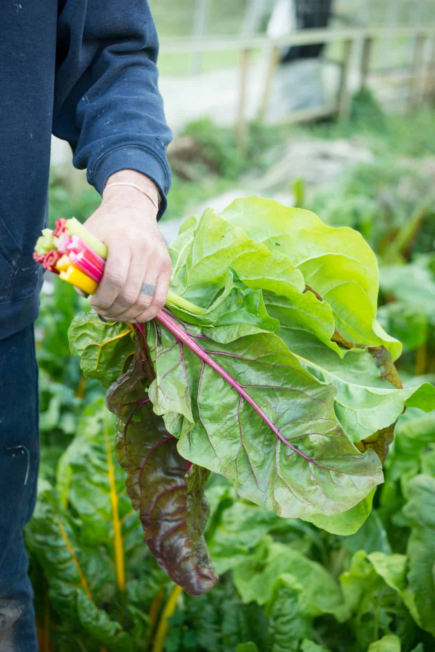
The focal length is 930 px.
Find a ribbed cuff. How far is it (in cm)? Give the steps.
Location: (133, 163)
Opposite edges: (96, 161), (169, 176)
Span in the image = sqrt((169 - 96)^2 + (176 - 161)^2) = 75 px
True span ≈ 9.3 cm
Depth = focal length * true span / span in the image = 930 * 9.3 / 75 = 115.3 cm
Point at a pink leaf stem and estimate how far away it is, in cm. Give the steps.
Location: (221, 372)
Opposite edges: (157, 315), (328, 469)
Span in the image = sqrt((328 - 157)^2 + (469 - 315)^2) = 230 px
True span ≈ 29.0 cm
Depth = focal length * true span / span in the image = 930 * 29.0 / 230 = 117.3 cm
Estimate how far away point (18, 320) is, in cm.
126.8
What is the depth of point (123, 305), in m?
1.031
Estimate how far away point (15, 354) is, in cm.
128.3
